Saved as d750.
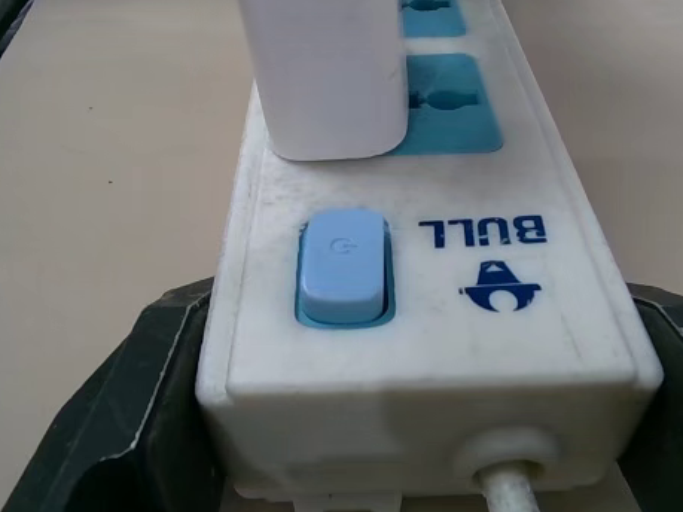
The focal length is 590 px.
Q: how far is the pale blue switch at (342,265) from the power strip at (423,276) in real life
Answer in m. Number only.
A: 0.011
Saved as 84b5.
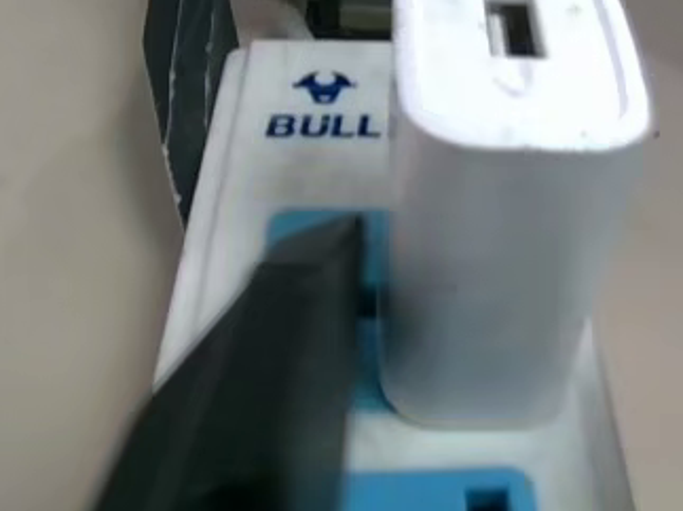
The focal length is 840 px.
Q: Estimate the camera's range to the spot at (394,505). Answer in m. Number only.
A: 0.098
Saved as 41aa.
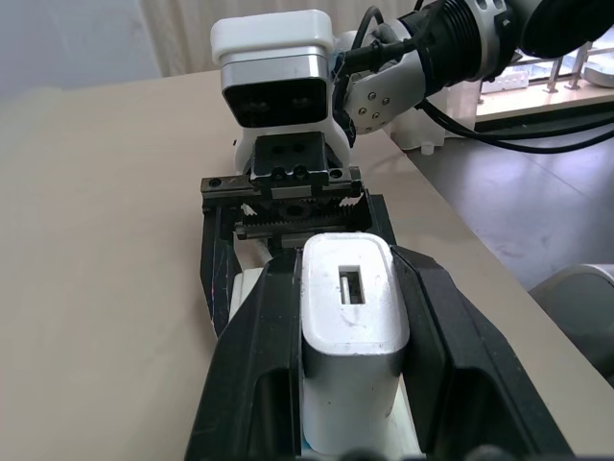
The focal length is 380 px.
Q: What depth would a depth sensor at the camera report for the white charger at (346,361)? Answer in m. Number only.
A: 0.074
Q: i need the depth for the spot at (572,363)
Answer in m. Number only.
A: 0.159
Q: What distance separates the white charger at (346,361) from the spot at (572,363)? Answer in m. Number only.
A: 0.138
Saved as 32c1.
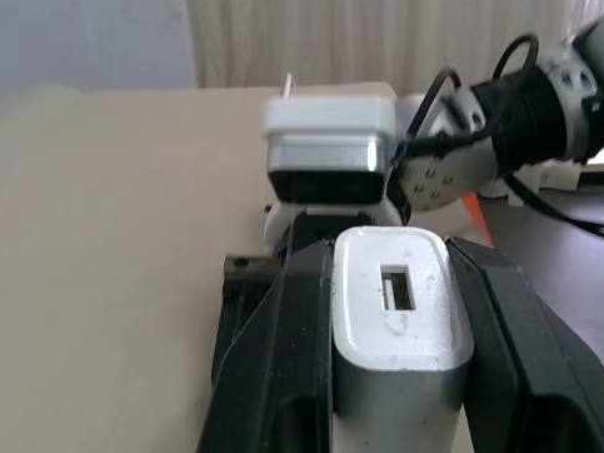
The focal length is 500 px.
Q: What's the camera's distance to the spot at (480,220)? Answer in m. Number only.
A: 0.346
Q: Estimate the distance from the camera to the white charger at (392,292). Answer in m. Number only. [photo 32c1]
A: 0.088
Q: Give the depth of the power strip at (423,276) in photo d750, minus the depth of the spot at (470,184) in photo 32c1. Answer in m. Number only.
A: -0.206
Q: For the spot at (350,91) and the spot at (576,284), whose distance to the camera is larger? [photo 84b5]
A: spot at (350,91)
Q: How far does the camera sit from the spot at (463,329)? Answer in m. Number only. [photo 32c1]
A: 0.078
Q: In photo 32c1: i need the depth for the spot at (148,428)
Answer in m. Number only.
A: 0.215
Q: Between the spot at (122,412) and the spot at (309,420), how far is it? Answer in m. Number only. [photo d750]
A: 0.021
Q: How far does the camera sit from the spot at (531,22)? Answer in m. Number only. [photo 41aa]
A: 0.238
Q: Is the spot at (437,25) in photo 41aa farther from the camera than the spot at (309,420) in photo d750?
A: Yep
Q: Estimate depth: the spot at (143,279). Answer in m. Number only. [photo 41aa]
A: 0.224
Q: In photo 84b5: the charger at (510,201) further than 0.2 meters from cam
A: Nope
